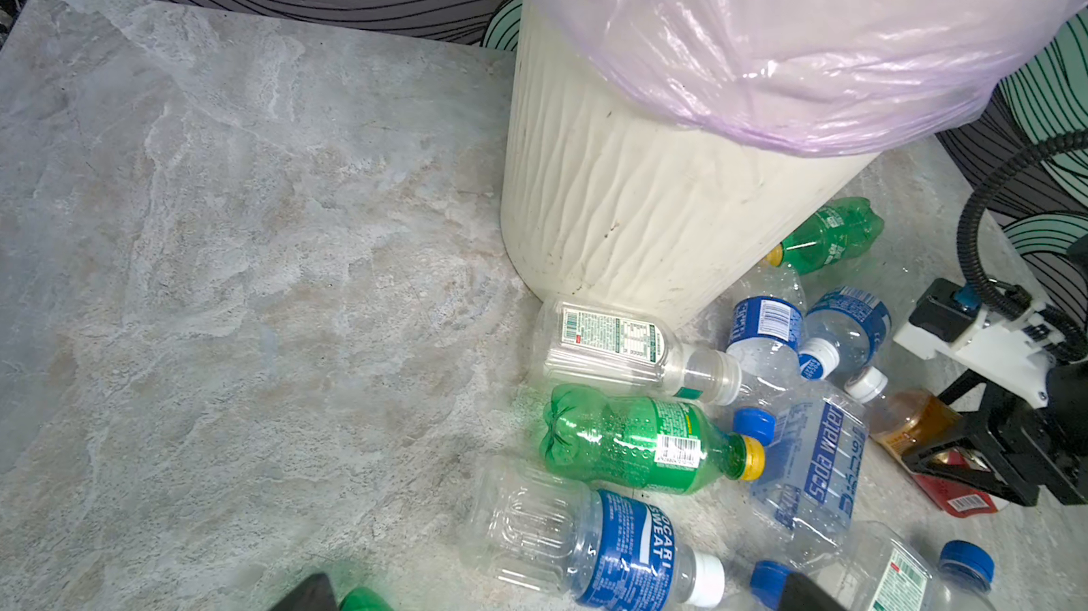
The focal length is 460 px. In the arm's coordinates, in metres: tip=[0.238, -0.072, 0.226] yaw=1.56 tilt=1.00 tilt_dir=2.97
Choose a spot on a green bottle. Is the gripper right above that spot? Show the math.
Green bottle: at (641, 443)
Spot straight below the gripper: (466, 603)
Gap right in the image ≈ 0.100 m
Gap up in the image ≈ 0.083 m
Image right, in the arm's axes = (cos(yaw), sin(yaw)) = (cos(1.56), sin(1.56)) = (0.011, 1.000)
Image up, in the arm's axes = (-sin(yaw), cos(yaw)) = (-1.000, 0.011)
Move = gap right * image right + gap up * image up = 0.100 * (0.011, 1.000) + 0.083 * (-1.000, 0.011) = (-0.082, 0.101) m
Target = tip + move = (0.238, -0.072) + (-0.082, 0.101) = (0.156, 0.029) m
Distance to move = sqrt((-0.082)^2 + 0.101^2) = 0.130 m
Lined up (within 0.02 m)? 0.130 >= 0.02, so no
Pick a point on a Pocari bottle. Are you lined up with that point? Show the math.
Pocari bottle: at (555, 536)
Spot straight below the gripper: (466, 603)
Gap right in the image ≈ 0.042 m
Gap up in the image ≈ 0.029 m
Image right, in the arm's axes = (cos(yaw), sin(yaw)) = (cos(1.56), sin(1.56)) = (0.011, 1.000)
Image up, in the arm's axes = (-sin(yaw), cos(yaw)) = (-1.000, 0.011)
Move = gap right * image right + gap up * image up = 0.042 * (0.011, 1.000) + 0.029 * (-1.000, 0.011) = (-0.029, 0.042) m
Target = tip + move = (0.238, -0.072) + (-0.029, 0.042) = (0.209, -0.030) m
Distance to move = sqrt((-0.029)^2 + 0.042^2) = 0.051 m
Lined up (within 0.02 m)? 0.051 >= 0.02, so no
